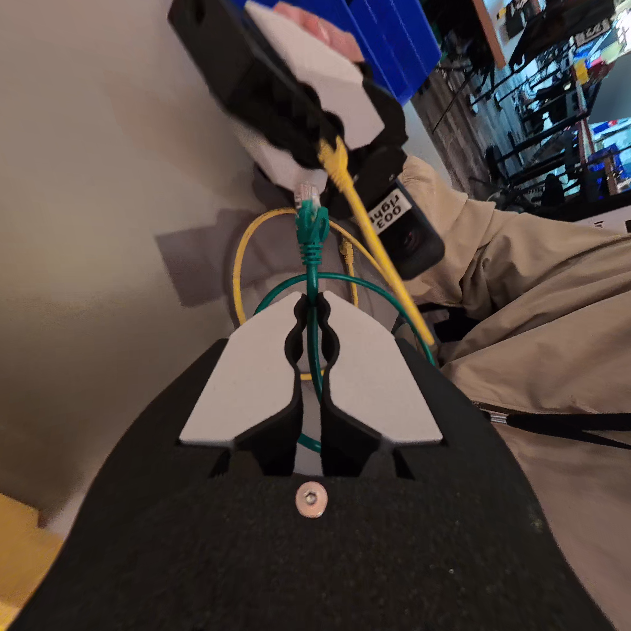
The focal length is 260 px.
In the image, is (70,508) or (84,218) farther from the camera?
(84,218)

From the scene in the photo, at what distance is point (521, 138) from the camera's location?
413.9 cm

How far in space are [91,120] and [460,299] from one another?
493mm

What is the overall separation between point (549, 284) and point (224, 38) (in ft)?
1.40

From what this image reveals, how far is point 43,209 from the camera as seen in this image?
170 mm

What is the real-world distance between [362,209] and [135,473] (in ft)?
0.51

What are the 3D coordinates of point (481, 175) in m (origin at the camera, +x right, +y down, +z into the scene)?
(1.770, -1.491, 2.815)

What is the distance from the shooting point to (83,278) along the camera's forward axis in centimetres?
17.7

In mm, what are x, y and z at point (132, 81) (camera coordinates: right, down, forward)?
(-149, -190, 215)

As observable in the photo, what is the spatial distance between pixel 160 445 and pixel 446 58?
3.58m

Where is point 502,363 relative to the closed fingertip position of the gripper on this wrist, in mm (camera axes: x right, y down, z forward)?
(243, 72, 200)

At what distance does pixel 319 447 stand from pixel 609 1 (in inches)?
162.83

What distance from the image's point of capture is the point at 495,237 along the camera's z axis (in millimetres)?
375

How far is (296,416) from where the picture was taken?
0.241 ft

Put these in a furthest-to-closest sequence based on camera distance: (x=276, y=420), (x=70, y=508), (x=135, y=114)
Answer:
1. (x=135, y=114)
2. (x=70, y=508)
3. (x=276, y=420)

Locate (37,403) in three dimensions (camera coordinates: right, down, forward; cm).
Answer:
(-16.3, 5.2, 15.5)

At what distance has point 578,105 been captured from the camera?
3131mm

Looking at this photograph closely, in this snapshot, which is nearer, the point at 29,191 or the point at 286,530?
the point at 286,530

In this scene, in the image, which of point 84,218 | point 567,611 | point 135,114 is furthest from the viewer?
point 135,114

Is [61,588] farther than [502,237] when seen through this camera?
No

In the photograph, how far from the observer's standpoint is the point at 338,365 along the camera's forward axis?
0.08 metres

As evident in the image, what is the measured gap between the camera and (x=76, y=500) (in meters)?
0.16

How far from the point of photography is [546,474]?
275mm

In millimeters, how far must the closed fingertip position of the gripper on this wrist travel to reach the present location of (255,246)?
144

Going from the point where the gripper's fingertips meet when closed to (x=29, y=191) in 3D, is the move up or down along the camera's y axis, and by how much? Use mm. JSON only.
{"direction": "up", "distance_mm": 69}

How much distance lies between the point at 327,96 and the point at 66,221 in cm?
18.4

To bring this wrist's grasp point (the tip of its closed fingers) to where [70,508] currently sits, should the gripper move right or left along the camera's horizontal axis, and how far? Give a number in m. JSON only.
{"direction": "left", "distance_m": 0.144}
